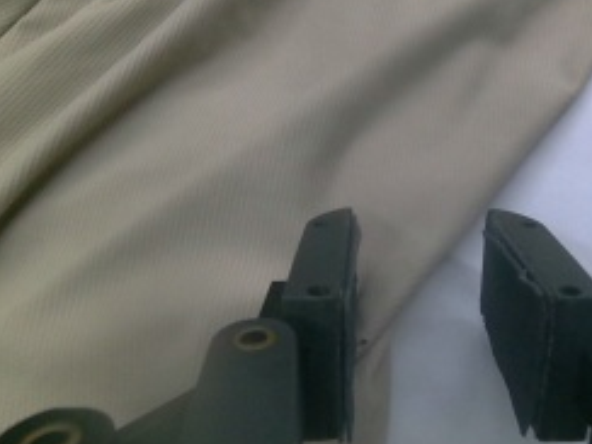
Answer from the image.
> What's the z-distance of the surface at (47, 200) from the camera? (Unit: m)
~0.129 m.
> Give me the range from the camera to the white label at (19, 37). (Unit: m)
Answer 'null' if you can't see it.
null
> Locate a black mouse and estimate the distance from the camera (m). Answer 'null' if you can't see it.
null
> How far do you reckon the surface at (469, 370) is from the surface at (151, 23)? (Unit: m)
~0.127 m.
